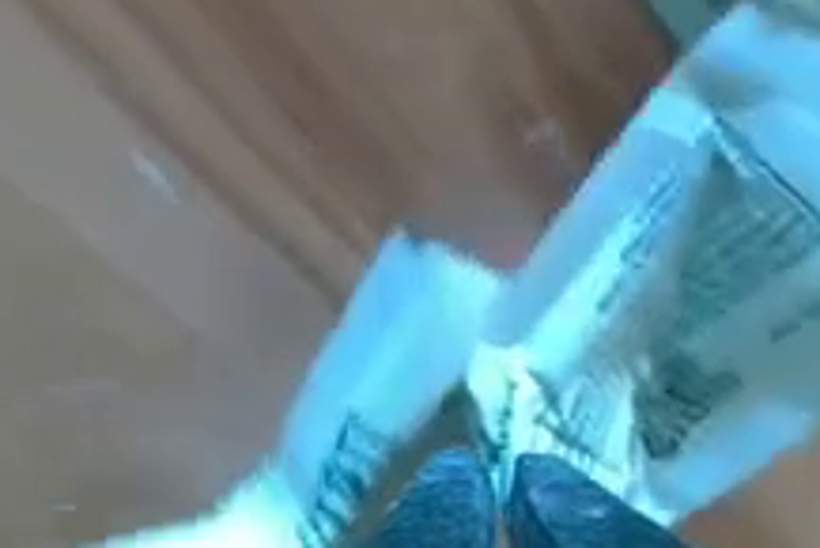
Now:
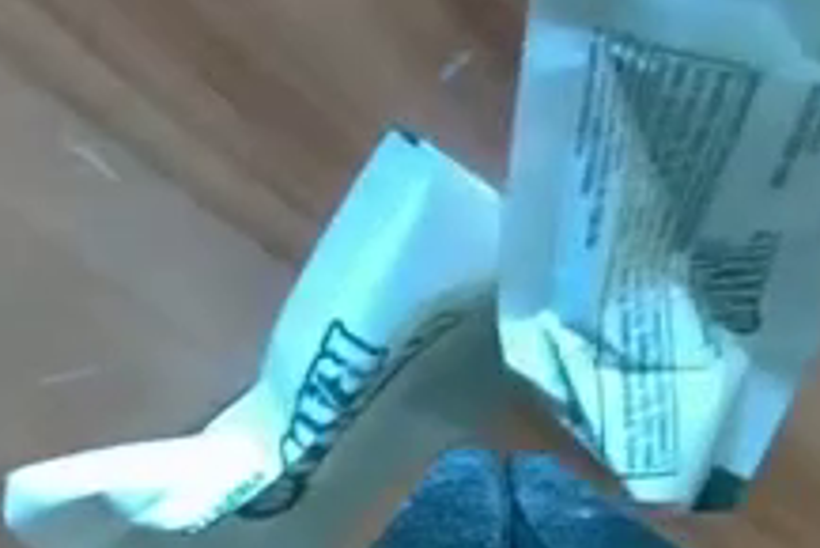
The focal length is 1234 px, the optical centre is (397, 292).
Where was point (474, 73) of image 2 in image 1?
[557, 141]
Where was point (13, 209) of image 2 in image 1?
[57, 214]
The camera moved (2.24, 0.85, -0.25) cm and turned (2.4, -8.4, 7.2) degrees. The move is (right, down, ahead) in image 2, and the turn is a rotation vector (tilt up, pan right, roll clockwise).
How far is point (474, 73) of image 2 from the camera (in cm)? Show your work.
In image 1: (557, 141)
Lens distortion: small
Corrected for the turn = (557, 141) rotated by (-2.4, 8.4, -7.2) degrees = (726, 159)
Disparity in x = 726 - 474 = 252 px
Pixels from centre = 726 - 397 = 329 px
Depth = (focal length * move right - pixels from centre * move ahead) / disparity = (1234 * 2.24 - 329 * (-0.25)) / 252 = (2764.16 - (-82.25)) / 252 = 2846.41 / 252 = 11.3 cm
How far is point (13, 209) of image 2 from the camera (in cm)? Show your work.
In image 1: (57, 214)
Lens distortion: small
Corrected for the turn = (57, 214) rotated by (-2.4, 8.4, -7.2) degrees = (242, 298)
Disparity in x = 242 - 13 = 229 px
Pixels from centre = 242 - 397 = -155 px
Depth = (focal length * move right - pixels from centre * move ahead) / disparity = (1234 * 2.24 - (-155) * (-0.25)) / 229 = (2764.16 - 38.75) / 229 = 2725.41 / 229 = 11.9 cm
